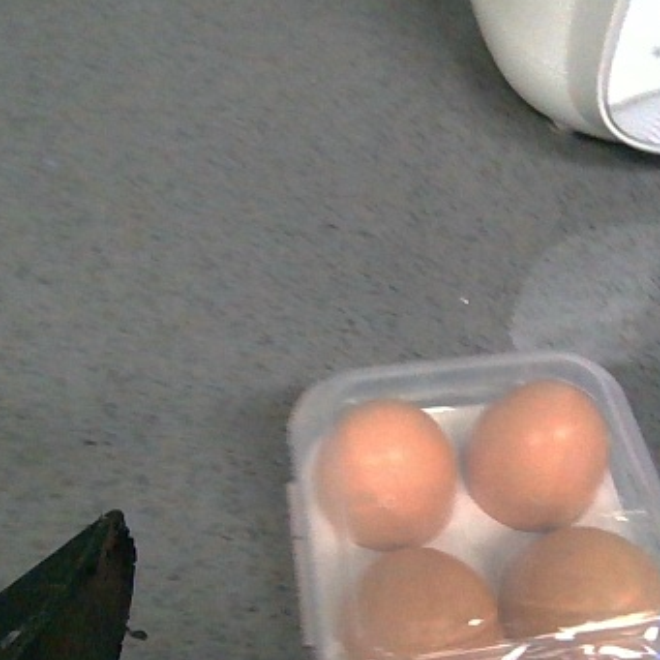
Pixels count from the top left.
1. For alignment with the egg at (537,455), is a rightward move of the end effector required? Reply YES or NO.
YES.
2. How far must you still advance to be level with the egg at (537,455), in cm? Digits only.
10.0
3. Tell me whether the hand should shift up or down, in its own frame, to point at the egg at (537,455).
down
